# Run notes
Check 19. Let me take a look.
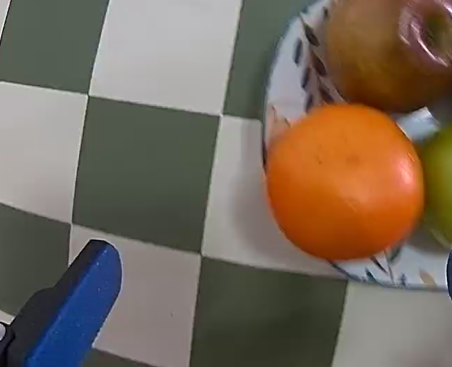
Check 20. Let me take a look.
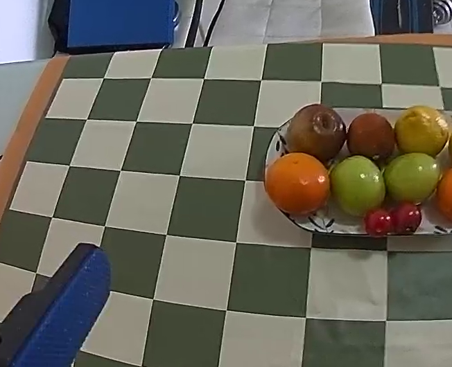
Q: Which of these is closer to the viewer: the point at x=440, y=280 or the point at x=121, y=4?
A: point at x=440, y=280
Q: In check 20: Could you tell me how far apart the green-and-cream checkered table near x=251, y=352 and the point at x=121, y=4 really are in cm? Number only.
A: 90
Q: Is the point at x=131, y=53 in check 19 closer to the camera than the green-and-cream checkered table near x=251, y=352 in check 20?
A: yes
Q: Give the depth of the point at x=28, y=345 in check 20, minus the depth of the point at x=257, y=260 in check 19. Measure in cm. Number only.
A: -15
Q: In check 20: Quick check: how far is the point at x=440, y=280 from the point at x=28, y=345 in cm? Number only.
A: 41
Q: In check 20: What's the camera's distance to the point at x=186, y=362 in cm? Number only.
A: 40
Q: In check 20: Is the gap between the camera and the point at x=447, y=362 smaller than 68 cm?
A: yes
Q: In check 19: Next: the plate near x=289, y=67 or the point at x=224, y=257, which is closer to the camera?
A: plate near x=289, y=67
